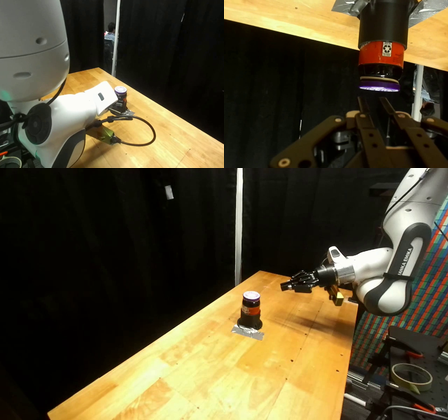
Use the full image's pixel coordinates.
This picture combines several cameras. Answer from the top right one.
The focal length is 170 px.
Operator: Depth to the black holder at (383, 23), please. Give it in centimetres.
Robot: Depth: 24.2 cm.
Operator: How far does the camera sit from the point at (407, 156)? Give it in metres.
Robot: 0.088 m.
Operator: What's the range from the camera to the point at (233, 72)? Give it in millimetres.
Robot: Depth: 627 mm.
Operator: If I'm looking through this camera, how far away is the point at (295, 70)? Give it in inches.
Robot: About 28.1 in.
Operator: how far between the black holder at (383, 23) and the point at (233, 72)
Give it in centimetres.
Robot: I get 58.3 cm.
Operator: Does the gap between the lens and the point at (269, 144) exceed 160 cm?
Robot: nope
